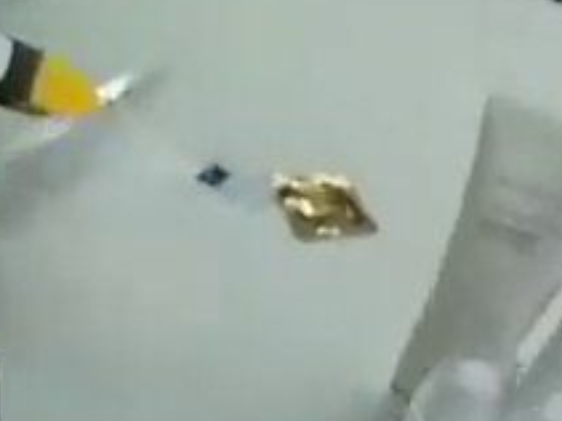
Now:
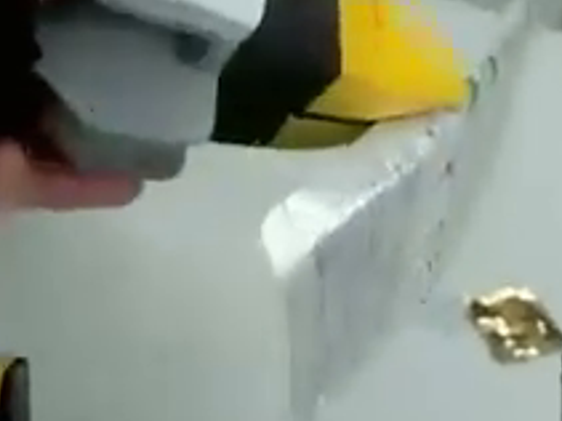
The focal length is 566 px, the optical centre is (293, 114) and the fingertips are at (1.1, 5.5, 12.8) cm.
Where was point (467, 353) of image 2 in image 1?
[270, 230]
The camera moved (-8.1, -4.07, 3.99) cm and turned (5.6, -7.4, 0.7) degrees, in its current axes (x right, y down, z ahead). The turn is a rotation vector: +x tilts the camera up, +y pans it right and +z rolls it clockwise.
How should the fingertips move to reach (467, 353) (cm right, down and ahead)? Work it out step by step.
Match in image 1: (270, 230)
Lens distortion: too large to triangulate
Estimated depth ≈ 33.2 cm
Right of the camera ≈ 11.3 cm
Down from the camera ≈ 15.5 cm
From the fingertips = (right, down, depth) − fingertips = (11.3, 15.5, 33.2) − (1.1, 5.5, 12.8) = (10.2, 10.0, 20.4) cm
Is that point where the fingertips would close? no
